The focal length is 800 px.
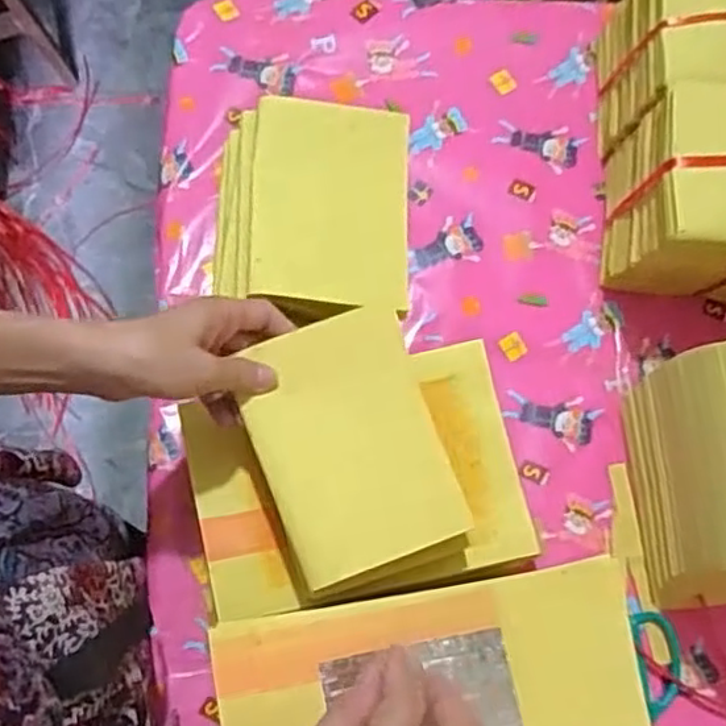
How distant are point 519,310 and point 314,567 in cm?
31.7

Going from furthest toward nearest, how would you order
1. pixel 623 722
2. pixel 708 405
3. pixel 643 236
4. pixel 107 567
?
pixel 643 236 > pixel 708 405 > pixel 107 567 > pixel 623 722

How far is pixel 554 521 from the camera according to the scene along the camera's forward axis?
65.0cm

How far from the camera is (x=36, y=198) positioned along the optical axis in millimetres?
1466

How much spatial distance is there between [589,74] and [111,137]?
3.369ft

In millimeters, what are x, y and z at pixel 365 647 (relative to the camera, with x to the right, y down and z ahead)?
(1, 162, 445)

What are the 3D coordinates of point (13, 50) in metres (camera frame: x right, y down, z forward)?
(-0.652, -0.575, 1.517)

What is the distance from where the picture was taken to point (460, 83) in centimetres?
74.8

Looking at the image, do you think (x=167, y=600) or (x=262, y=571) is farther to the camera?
(x=167, y=600)

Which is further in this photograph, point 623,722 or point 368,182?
point 368,182

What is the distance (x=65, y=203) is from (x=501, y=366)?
1.07 m

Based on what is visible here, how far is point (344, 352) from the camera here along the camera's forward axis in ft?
1.74

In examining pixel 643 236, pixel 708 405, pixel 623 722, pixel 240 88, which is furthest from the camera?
pixel 240 88

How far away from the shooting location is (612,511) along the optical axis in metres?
0.65

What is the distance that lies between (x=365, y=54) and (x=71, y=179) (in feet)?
3.04

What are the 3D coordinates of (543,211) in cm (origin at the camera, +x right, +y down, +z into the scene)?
(15.4, -12.8, 72.2)

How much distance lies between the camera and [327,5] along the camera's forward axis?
74.8cm

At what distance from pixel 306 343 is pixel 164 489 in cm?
18.8

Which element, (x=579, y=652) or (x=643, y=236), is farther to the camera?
(x=643, y=236)

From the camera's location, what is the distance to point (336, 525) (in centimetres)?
49.3

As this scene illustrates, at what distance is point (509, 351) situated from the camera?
0.69 metres

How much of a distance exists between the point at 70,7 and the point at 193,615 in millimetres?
1385

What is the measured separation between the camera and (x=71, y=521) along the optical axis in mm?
502
